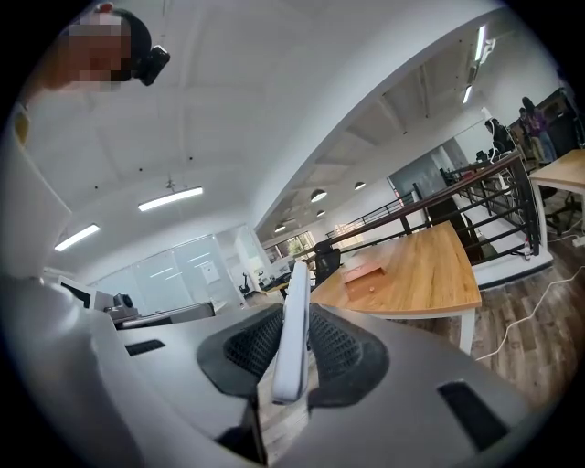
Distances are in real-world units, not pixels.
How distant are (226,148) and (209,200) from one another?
1560mm

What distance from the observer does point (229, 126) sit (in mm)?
2191

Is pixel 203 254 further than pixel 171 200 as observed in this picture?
Yes

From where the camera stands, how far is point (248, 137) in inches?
103.52

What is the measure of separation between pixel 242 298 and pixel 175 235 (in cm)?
234.5

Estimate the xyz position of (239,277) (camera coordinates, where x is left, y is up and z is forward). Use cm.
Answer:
(153.4, -120.4, 360.1)

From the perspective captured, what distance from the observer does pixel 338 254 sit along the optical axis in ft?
5.030

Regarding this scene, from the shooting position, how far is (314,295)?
1.017 metres

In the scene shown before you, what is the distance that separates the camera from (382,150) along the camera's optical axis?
513.6 cm

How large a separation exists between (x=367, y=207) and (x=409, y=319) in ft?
24.526

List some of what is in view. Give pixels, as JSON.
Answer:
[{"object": "remote control", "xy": [292, 329]}]

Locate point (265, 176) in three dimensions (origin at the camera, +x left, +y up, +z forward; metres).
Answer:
(0.641, 1.251, 2.839)

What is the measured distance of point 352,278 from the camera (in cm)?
80.7

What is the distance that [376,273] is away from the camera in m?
0.759

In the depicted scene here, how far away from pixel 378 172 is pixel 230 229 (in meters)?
6.791

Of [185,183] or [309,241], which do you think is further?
[309,241]

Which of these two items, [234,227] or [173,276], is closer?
[173,276]

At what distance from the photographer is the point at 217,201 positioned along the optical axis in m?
3.616
